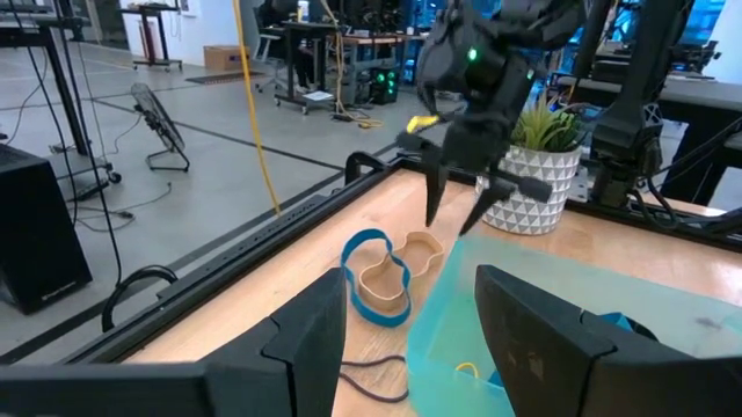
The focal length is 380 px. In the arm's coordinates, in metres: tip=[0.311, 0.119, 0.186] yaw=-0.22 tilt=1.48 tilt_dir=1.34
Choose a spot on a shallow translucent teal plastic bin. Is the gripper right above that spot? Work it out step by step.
Shallow translucent teal plastic bin: pixel (693, 322)
Spot straight below the gripper: below the picture
Offset right in the picture ~ 0.287 m
Offset up in the picture ~ 0.168 m
Picture right, in the arm's axes = (cos(yaw), sin(yaw)) = (cos(-0.22), sin(-0.22)) = (0.976, -0.218)
Picture up, in the arm's axes = (-sin(yaw), cos(yaw)) = (0.218, 0.976)
Move = offset right * picture right + offset up * picture up = 0.287 * (0.976, -0.218) + 0.168 * (0.218, 0.976) = (0.317, 0.101) m
Target = tip + move = (0.311, 0.119) + (0.317, 0.101) = (0.628, 0.220) m
Length of the move = sqrt(0.317**2 + 0.101**2) = 0.333 m
Lined up (within 0.02 m)? 0.333 >= 0.02, so no
